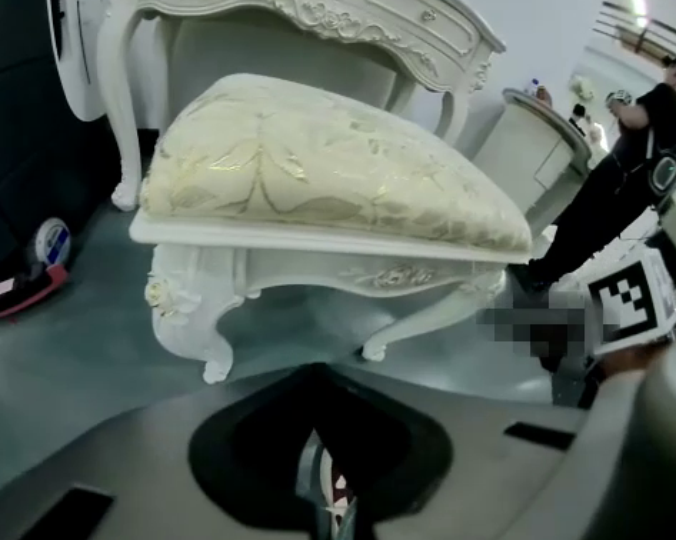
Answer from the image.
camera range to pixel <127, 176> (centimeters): 40.8
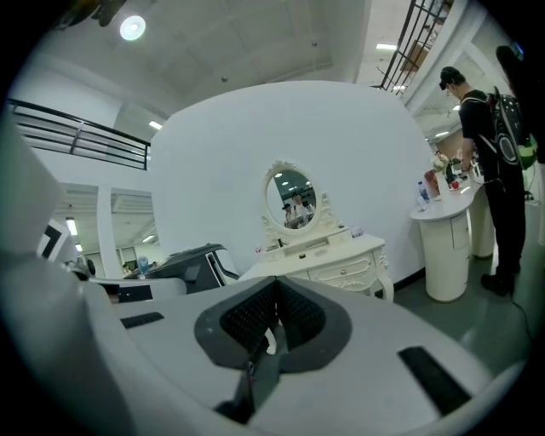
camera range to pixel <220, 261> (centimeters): 98.8
